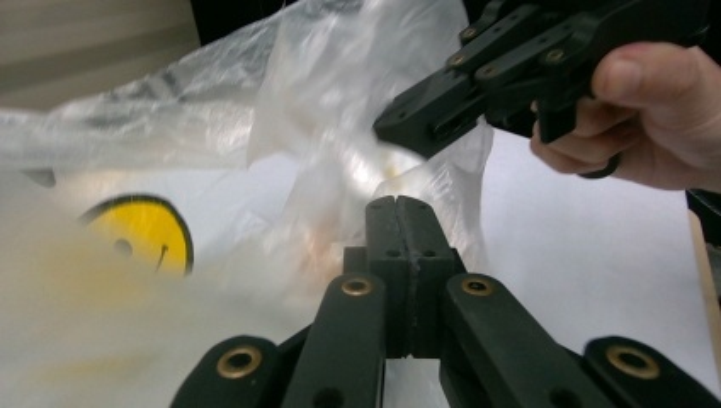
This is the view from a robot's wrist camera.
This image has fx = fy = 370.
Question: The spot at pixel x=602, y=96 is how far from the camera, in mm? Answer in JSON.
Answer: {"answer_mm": 134}

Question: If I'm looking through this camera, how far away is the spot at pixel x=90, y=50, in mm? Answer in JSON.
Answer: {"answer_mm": 1250}

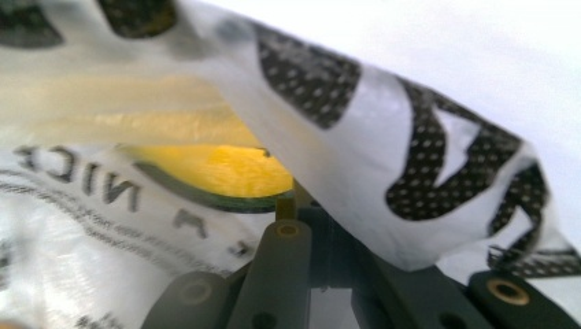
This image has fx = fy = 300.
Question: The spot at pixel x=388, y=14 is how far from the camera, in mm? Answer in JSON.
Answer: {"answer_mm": 123}

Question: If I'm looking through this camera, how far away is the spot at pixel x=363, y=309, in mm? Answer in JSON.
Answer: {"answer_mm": 69}

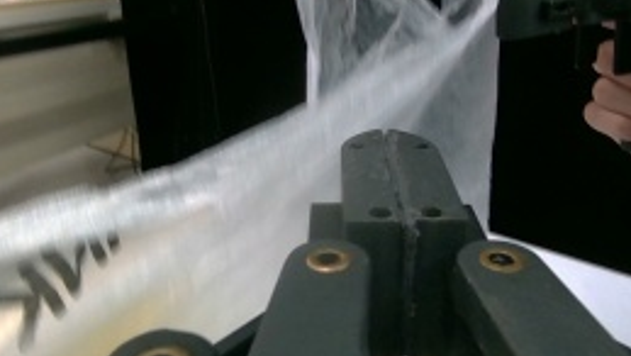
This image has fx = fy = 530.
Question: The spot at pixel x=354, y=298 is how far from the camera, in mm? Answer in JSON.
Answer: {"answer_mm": 65}

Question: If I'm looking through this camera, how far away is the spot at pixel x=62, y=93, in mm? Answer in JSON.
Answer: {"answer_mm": 1614}

